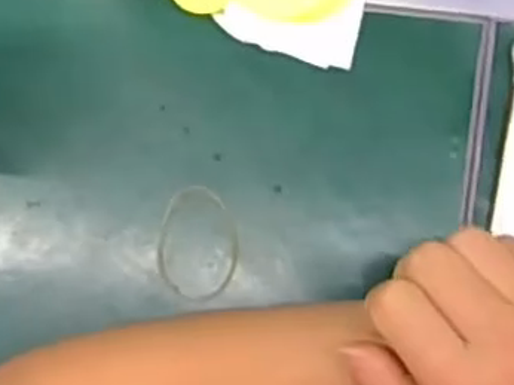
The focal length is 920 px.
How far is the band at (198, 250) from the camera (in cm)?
46.8
